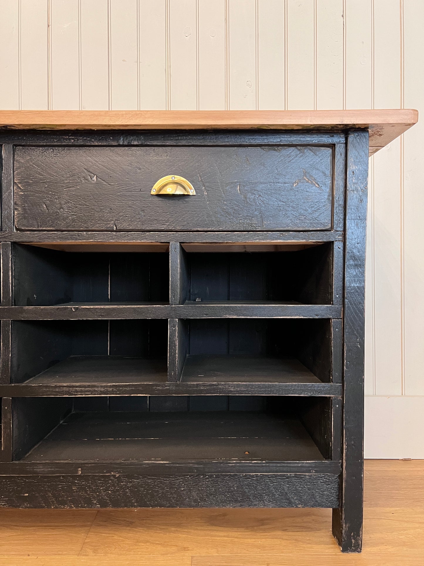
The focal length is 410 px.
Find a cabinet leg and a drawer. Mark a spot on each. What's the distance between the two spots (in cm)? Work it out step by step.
Cabinet leg: pixel (347, 530), depth ≈ 78.7 cm
Drawer: pixel (208, 172), depth ≈ 78.8 cm
Gap in the image plane ≈ 73.0 cm
Depth gap = 78.8 − 78.7 = 0.1 cm
Straight-line distance = √(gap in the image plane² + depth gap²) = √(73.0² + 0.1²) = 73.0 cm
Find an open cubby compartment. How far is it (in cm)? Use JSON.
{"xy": [175, 430], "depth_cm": 95.3}
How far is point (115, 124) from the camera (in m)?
0.751
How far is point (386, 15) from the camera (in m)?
1.160
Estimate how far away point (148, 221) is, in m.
0.784
